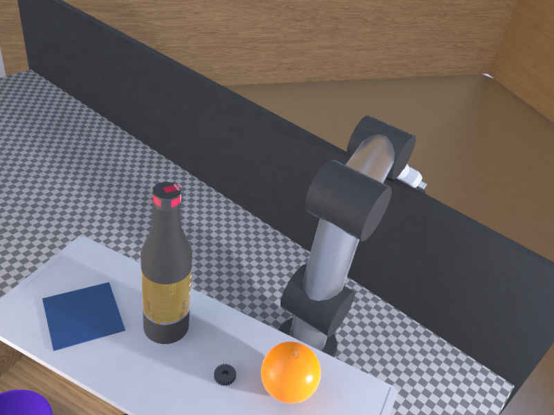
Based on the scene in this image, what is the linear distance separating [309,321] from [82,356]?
441 millimetres

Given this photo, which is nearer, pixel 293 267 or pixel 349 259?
pixel 349 259

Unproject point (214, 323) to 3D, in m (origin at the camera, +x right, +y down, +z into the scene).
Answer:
(-0.086, 0.159, 0.732)

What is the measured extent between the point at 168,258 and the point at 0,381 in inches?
13.43

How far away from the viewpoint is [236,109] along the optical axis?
51.07 inches

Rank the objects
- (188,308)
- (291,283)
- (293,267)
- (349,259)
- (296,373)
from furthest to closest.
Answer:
(293,267) → (291,283) → (349,259) → (188,308) → (296,373)

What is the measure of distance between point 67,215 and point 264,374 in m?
0.886

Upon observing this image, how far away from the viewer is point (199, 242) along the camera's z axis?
4.337ft

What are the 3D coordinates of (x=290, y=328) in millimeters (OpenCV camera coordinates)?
(28, 252, 1111)

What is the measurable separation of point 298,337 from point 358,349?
16.7 cm

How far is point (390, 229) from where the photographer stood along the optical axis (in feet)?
3.772

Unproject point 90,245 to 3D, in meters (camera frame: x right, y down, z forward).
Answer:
(-0.283, 0.058, 0.814)

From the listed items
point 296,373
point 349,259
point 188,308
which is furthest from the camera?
point 349,259

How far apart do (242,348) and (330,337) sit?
17.23 inches

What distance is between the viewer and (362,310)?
1222 mm

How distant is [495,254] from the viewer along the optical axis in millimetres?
1012

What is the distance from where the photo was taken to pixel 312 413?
64.8 centimetres

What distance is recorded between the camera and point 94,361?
663 mm

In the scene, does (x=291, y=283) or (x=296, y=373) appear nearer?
(x=296, y=373)

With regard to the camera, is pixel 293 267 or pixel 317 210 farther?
pixel 293 267

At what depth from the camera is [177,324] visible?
0.680 m

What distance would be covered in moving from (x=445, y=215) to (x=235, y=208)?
1.940ft

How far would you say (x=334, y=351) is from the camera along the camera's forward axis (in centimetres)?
108.1
